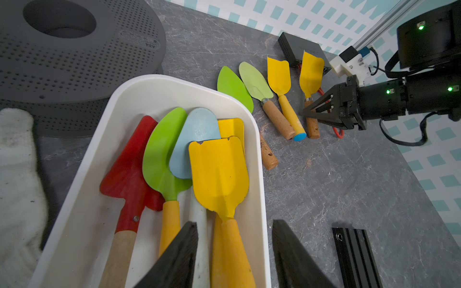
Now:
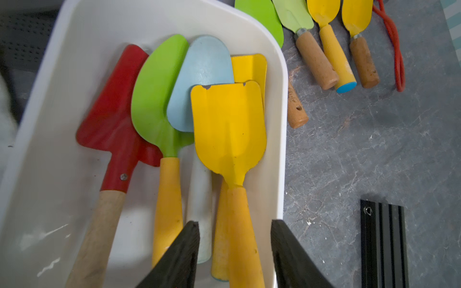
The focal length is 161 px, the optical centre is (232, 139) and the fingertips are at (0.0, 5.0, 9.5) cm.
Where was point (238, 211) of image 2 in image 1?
[232, 239]
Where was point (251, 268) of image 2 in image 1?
[247, 283]
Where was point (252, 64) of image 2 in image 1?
[233, 125]
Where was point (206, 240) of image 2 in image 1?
[204, 275]
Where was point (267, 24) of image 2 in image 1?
[241, 96]
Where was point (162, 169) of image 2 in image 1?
[165, 211]
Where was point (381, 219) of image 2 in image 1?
[351, 244]
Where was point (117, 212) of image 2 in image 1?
[130, 249]
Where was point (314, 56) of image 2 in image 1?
[276, 116]
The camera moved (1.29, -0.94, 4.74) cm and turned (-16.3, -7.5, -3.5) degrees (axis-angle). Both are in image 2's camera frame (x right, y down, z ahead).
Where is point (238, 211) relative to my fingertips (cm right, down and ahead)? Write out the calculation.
In image 1: (232, 239)
Lens distortion: small, but non-square pixels can throw off triangulation
Estimated depth ≈ 12.9 cm
Right of the camera ≈ 0.5 cm
Down from the camera ≈ 5.4 cm
Offset = (right, down, depth) − fingertips = (0.5, 5.4, 12.9) − (0.0, 5.0, 9.5) = (0.5, 0.4, 3.4) cm
Between the fingers? no
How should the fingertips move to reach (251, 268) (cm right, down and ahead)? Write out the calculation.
In image 1: (247, 283)
Lens distortion: small
With the camera's turn undone = (247, 283) rotated by (16.3, 7.5, 3.5) degrees = (258, 218)
Disparity in y = 218 − 268 = -50 px
Pixels from centre = 218 − 139 = 79 px
Depth = (focal length × move down − pixels from centre × move ahead) / disparity = (161 × (-0.94) − 79 × 4.74) / (-50) = (-151.34 − 374.46) / (-50) = -525.8 / (-50) = 10.5 cm
Right of the camera ≈ 1.2 cm
Down from the camera ≈ 7.9 cm
Offset = (right, down, depth) − fingertips = (1.2, 7.9, 10.5) − (0.0, 5.0, 9.5) = (1.2, 2.9, 1.0) cm
Between the fingers? no
